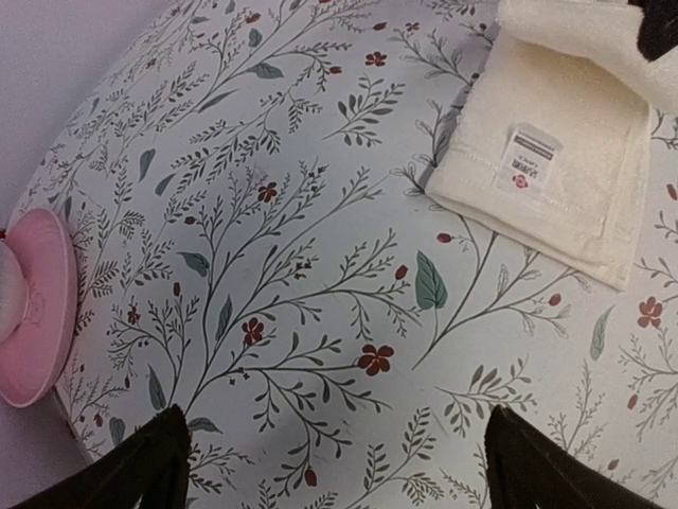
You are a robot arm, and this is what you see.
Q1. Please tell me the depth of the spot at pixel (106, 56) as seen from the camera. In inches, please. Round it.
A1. The camera is 14 inches from the spot at pixel (106, 56).

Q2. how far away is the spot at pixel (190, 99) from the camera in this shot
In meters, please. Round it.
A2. It's 0.29 meters away.

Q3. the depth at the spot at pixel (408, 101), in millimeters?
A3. Looks like 225 millimeters.

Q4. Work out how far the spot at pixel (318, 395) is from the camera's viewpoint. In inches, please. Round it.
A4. 8 inches, roughly.

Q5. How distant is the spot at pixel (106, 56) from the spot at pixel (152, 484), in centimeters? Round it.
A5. I'd say 49 centimeters.

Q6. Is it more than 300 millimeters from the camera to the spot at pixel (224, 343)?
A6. No.

